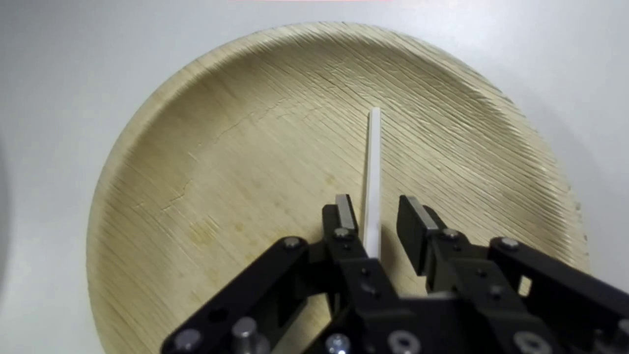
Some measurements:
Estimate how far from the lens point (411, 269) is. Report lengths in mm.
~196 mm
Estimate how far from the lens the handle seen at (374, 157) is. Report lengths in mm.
~185 mm
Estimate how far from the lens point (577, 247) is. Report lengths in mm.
~175 mm
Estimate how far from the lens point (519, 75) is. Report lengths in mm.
~206 mm
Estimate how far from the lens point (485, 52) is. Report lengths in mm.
~208 mm
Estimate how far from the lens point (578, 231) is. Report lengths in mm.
~175 mm
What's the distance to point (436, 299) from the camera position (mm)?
~101 mm
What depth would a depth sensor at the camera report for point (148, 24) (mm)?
~225 mm
